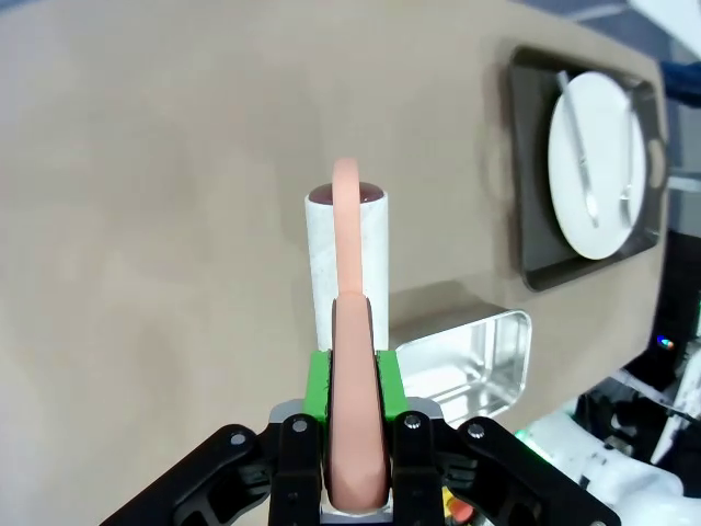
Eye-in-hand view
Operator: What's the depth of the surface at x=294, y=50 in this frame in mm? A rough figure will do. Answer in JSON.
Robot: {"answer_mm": 303}
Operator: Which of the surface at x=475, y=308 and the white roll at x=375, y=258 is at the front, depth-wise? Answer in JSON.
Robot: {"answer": "white roll at x=375, y=258"}
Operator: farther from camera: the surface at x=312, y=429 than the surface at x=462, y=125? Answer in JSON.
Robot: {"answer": false}
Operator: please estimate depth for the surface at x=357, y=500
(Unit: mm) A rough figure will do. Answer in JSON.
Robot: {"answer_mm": 95}
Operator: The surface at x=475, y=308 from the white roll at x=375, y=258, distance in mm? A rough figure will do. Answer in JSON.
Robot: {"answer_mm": 272}
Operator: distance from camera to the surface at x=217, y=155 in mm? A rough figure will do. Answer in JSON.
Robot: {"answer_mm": 300}
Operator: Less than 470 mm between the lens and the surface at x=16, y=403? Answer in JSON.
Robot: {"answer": true}
